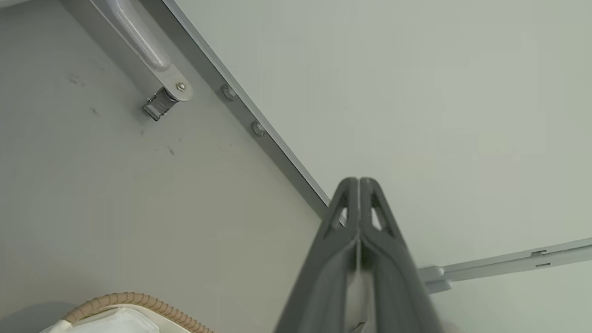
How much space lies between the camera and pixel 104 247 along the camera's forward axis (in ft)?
1.584

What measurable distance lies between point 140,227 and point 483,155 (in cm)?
61.3

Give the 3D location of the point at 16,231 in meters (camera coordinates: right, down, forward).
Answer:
(-0.321, 0.076, 0.418)

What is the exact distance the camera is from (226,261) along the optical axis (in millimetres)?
621

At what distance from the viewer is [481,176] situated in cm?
62.9

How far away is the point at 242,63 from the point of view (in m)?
0.647

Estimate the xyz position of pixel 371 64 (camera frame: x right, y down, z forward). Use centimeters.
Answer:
(13.3, -18.0, 56.4)

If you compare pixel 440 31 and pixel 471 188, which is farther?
pixel 471 188

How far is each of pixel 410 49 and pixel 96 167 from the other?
0.511 m

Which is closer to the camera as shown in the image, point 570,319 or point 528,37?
point 528,37

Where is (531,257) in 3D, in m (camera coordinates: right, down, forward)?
(0.584, 0.228, 0.727)

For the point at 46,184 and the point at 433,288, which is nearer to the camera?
the point at 46,184

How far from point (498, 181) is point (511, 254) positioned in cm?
25.0

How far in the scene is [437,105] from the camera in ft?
1.862

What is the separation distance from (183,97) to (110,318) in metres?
0.348

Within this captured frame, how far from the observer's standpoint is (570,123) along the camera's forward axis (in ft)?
1.645

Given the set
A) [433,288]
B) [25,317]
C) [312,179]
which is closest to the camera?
[25,317]

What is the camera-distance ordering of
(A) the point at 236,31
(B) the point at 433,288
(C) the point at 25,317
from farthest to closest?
(B) the point at 433,288 > (A) the point at 236,31 > (C) the point at 25,317

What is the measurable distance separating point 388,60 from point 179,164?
1.336ft

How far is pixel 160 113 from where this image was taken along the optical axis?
22.19 inches

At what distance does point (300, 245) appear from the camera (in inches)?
31.16

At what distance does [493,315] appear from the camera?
2.957ft

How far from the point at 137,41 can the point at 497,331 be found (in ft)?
3.957
